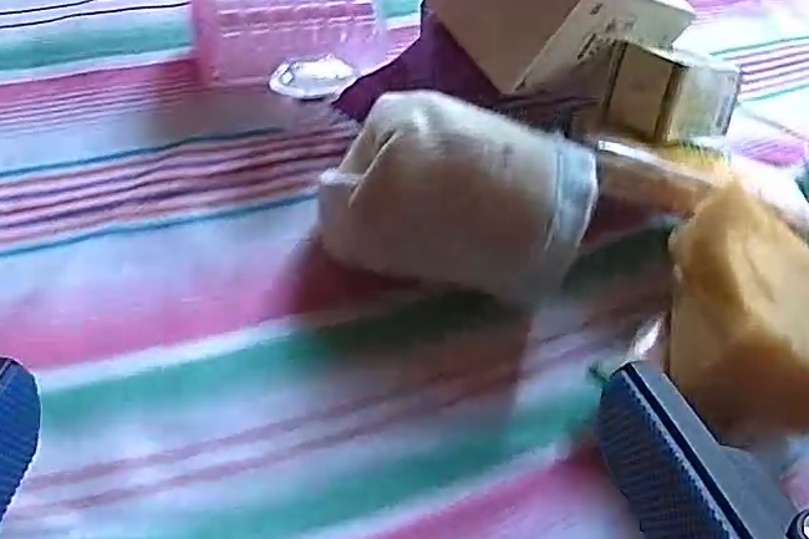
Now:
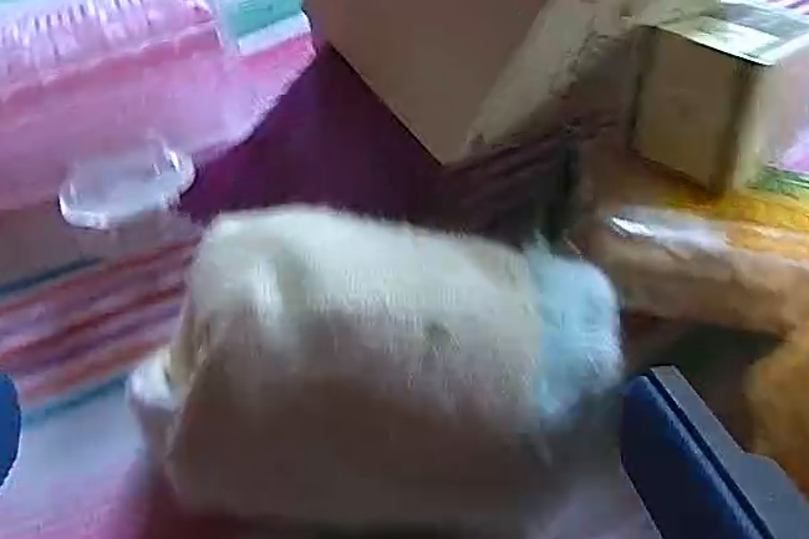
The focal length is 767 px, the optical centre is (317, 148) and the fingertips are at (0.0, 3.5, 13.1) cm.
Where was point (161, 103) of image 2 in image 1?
[334, 42]
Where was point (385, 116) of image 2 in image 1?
[470, 65]
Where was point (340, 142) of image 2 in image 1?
[441, 77]
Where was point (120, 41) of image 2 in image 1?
out of view
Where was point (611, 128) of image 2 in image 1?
[594, 104]
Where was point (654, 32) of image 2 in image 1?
[626, 46]
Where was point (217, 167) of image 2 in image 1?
[361, 85]
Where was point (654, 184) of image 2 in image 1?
[618, 132]
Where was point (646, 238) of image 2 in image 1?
[613, 153]
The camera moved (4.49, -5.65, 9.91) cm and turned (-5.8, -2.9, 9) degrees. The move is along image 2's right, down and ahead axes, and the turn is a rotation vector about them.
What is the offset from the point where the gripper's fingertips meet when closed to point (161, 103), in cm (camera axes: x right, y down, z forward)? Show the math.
Match in image 1: (334, 42)
Lens distortion: small
With the camera's turn undone = (334, 42) rotated by (5.8, 2.9, -9) degrees = (350, -43)
Disparity in x = 350 - 161 = 189 px
Pixels from centre = 350 - 317 = 33 px
Depth = (focal length * move right - pixels from centre * move ahead) / disparity = (767 * 4.49 - 33 * 9.91) / 189 = (3443.83 - 327.03) / 189 = 3116.8 / 189 = 16.5 cm
Right of the camera = (x - centre x) * depth / focal length = (161 - 317) * 16.5 / 767 = -3.4 cm
Down from the camera = (y - centre y) * depth / focal length = (103 - 148) * 16.5 / 767 = -1.0 cm
From the fingertips = (right, down, depth) - fingertips = (-3.4, -1.0, 16.5) - (0.0, 3.5, 13.1) = (-3.4, -4.5, 3.4) cm
Between the fingers? no
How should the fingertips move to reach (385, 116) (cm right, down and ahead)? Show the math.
Match in image 1: (470, 65)
Lens distortion: small
With the camera's turn undone = (470, 65) rotated by (5.8, 2.9, -9) degrees = (492, -43)
Disparity in y = -43 - 116 = -159 px
Pixels from centre = -43 - 148 = -191 px
Depth = (focal length * move down - pixels from centre * move ahead) / disparity = (767 * (-5.65) - (-191) * 9.91) / (-159) = (-4333.55 - (-1892.81)) / (-159) = -2440.74 / (-159) = 15.4 cm
Right of the camera = (x - centre x) * depth / focal length = (385 - 317) * 15.4 / 767 = 1.4 cm
Down from the camera = (y - centre y) * depth / focal length = (116 - 148) * 15.4 / 767 = -0.6 cm
From the fingertips = (right, down, depth) - fingertips = (1.4, -0.6, 15.4) - (0.0, 3.5, 13.1) = (1.4, -4.1, 2.3) cm
Between the fingers? no
